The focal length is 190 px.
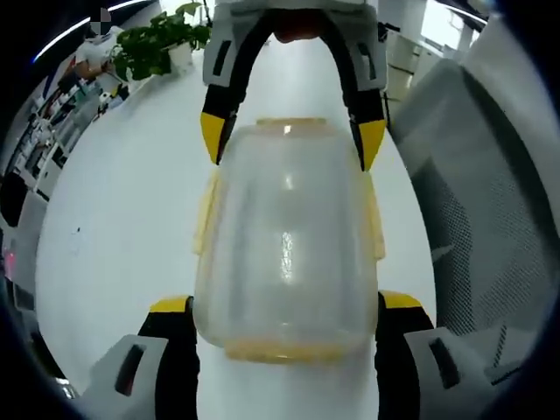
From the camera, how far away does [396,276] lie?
0.157m

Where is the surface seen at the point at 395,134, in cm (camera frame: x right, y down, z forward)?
(18.7, -13.1, 25.5)

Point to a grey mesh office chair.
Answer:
(477, 219)

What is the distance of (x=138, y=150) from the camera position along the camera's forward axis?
0.855 ft

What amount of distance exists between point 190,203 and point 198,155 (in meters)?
0.079

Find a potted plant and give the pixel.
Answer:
[157, 49]

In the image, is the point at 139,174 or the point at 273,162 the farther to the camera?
the point at 139,174

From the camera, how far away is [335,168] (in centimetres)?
18.4

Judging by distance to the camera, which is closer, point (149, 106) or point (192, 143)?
point (192, 143)

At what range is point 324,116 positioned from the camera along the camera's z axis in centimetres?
26.0

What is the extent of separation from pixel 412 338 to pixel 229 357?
0.509ft

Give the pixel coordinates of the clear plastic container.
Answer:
(287, 219)

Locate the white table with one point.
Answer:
(122,201)

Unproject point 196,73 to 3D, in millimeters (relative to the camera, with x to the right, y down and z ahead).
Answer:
(-275, -430, 409)

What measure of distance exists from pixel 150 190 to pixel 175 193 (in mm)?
54

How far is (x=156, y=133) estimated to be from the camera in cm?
27.7

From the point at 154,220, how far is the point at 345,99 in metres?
0.245

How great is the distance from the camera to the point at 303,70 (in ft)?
1.150

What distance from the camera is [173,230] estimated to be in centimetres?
18.8

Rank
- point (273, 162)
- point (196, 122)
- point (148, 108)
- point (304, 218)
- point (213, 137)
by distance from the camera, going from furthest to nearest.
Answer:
point (148, 108) > point (196, 122) > point (273, 162) > point (304, 218) > point (213, 137)

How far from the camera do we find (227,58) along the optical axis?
0.291 feet
